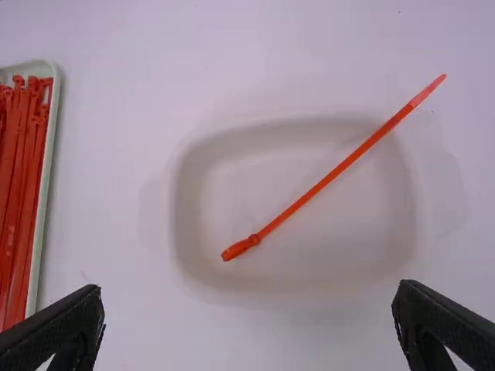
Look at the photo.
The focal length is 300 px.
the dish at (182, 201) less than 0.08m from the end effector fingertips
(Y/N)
N
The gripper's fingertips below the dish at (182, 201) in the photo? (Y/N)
Y
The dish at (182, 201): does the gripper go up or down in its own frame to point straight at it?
down
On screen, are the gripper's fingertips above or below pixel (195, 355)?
above
